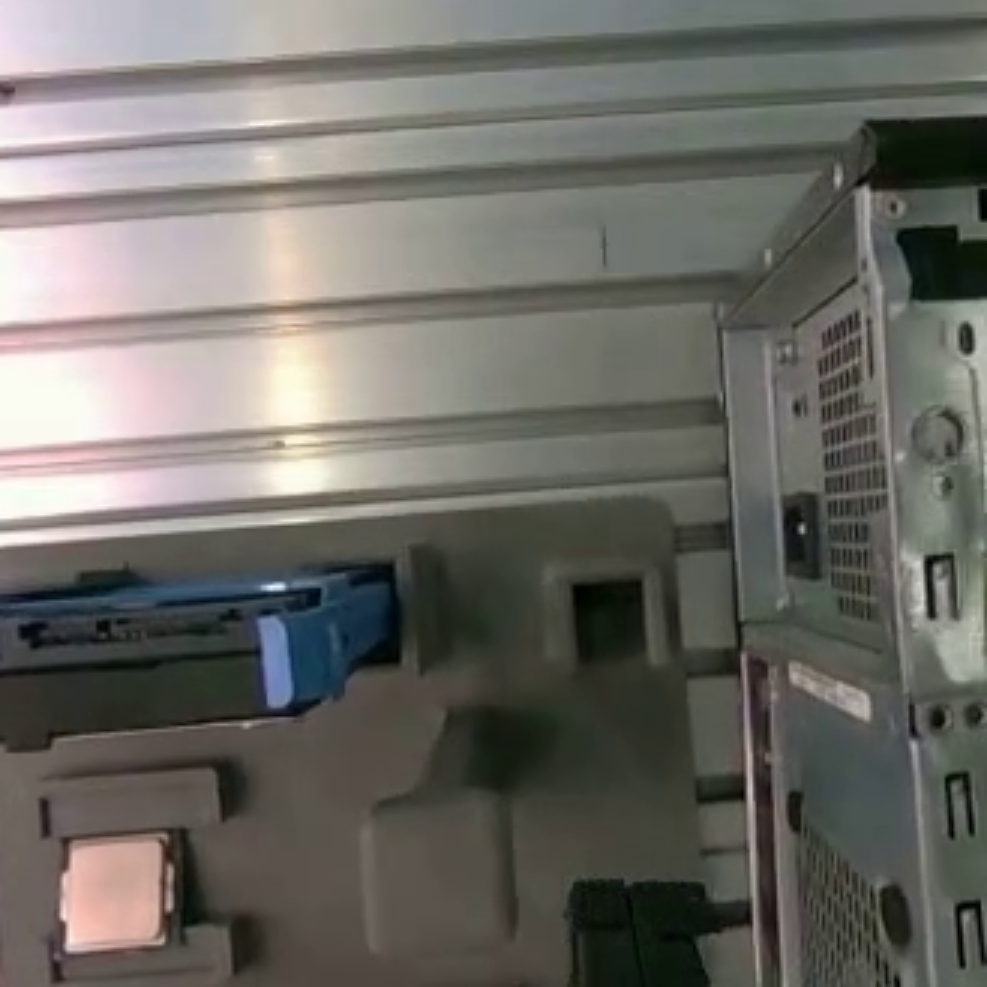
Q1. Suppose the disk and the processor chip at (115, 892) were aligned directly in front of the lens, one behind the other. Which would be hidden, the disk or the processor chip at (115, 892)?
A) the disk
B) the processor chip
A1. B

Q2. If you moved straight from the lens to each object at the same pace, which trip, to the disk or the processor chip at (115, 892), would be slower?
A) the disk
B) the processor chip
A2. B

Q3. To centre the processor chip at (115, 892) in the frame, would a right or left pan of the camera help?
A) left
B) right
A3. A

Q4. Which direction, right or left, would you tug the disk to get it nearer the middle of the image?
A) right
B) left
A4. A

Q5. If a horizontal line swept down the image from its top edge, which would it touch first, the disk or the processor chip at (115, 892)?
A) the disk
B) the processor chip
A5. A

